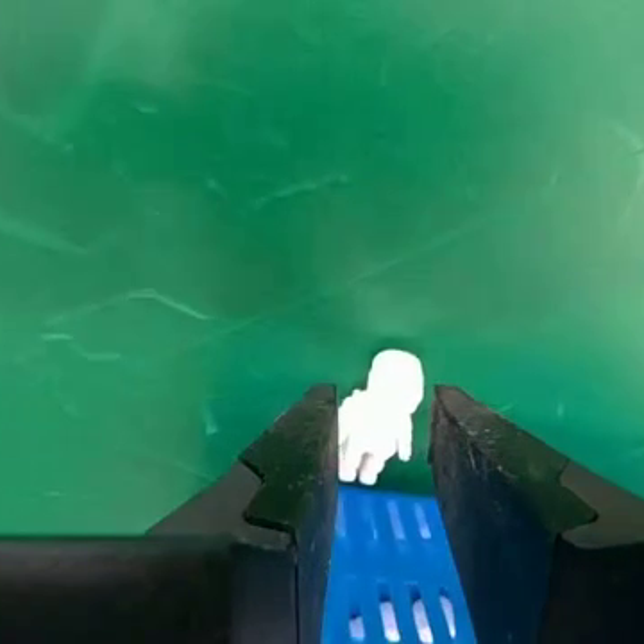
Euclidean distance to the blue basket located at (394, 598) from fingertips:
3.9 cm
